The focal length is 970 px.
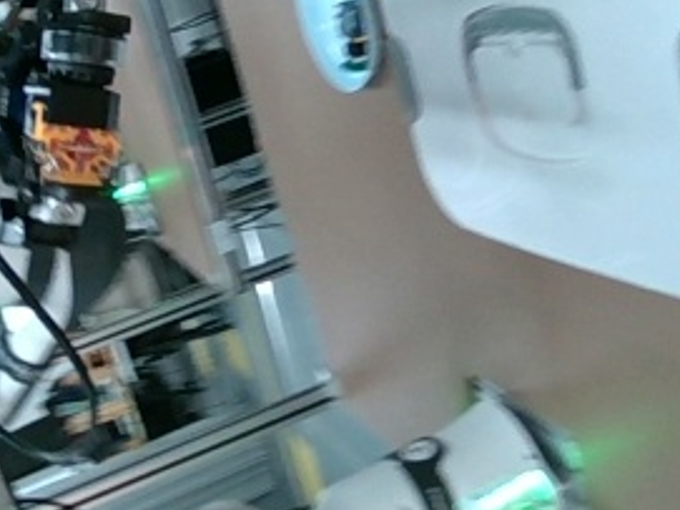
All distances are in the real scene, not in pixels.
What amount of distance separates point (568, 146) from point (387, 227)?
0.72 m

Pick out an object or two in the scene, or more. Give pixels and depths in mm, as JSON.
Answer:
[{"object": "white box", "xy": [610, 74], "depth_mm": 522}, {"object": "held switch", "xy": [66, 126], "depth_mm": 455}]

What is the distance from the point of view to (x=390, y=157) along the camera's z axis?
1.21m

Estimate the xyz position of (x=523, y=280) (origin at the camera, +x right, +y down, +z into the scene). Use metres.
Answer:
(0.183, 0.024, 1.013)

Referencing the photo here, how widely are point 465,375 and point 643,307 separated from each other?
0.42 m

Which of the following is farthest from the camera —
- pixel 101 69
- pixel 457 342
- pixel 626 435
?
pixel 457 342

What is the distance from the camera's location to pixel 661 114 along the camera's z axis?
499 millimetres

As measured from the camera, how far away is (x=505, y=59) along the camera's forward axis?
606 millimetres

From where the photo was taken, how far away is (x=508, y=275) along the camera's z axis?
1.04 meters

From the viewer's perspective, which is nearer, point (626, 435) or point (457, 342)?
point (626, 435)

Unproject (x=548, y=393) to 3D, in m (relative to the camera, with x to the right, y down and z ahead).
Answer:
(0.216, 0.144, 1.061)

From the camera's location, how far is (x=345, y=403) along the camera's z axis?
180.5 cm

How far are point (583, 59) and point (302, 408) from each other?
52.49 inches

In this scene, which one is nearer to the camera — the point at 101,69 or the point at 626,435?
the point at 101,69

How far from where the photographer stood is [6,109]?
1.511ft

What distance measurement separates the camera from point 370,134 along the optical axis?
123.5 cm

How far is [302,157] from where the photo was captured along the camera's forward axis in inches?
59.37

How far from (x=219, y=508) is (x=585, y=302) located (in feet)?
1.49
